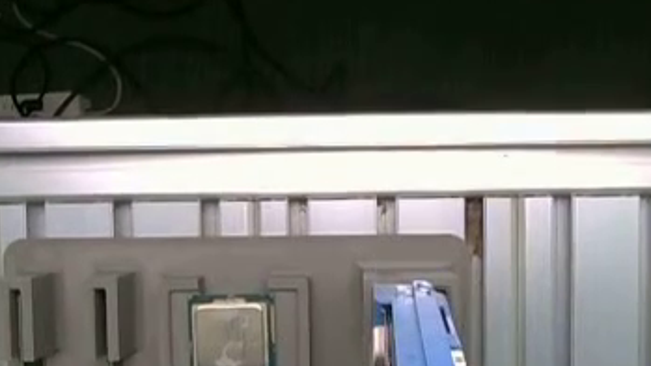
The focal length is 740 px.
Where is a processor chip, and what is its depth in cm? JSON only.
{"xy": [230, 325], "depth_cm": 31.6}
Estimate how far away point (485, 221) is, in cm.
33.5
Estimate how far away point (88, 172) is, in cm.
33.2
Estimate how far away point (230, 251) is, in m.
0.33
